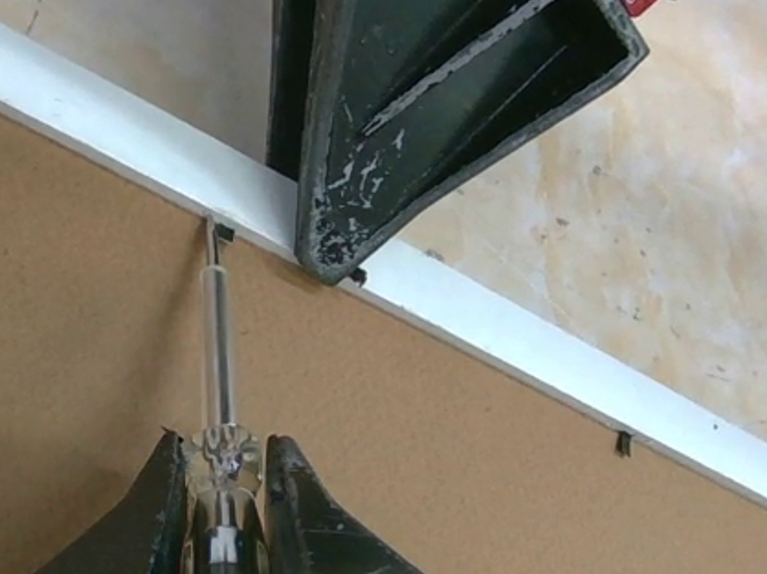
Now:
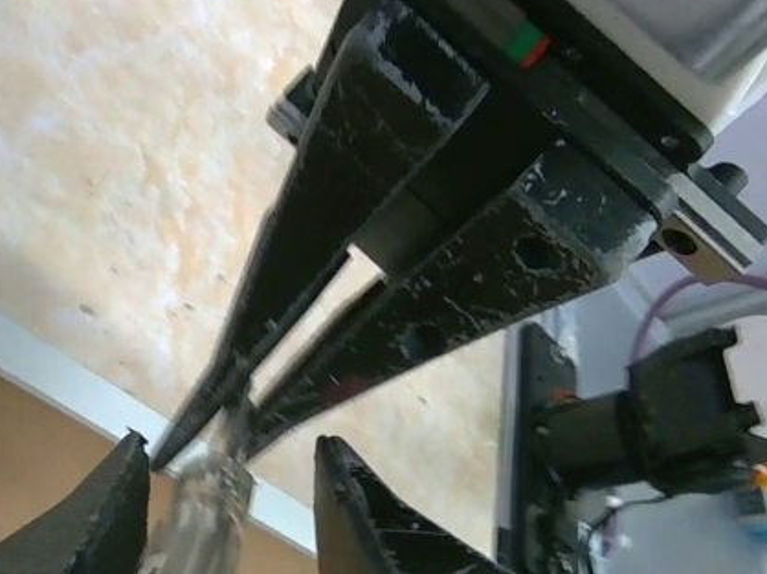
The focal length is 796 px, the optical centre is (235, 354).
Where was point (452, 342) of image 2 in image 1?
moved
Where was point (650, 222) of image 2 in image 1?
moved
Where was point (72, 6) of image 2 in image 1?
out of view
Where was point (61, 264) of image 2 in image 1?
hidden
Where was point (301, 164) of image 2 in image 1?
moved
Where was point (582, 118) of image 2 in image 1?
moved
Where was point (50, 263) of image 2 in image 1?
hidden
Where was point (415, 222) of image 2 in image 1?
moved
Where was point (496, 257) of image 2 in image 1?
moved
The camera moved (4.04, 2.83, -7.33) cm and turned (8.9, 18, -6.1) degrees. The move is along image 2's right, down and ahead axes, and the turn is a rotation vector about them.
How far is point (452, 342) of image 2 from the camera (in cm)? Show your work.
Same point in image 1: it moved, so can't triangulate
Depth ≈ 14.8 cm
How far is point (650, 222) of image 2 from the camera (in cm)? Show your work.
Same point in image 1: it moved, so can't triangulate
Depth ≈ 11.8 cm
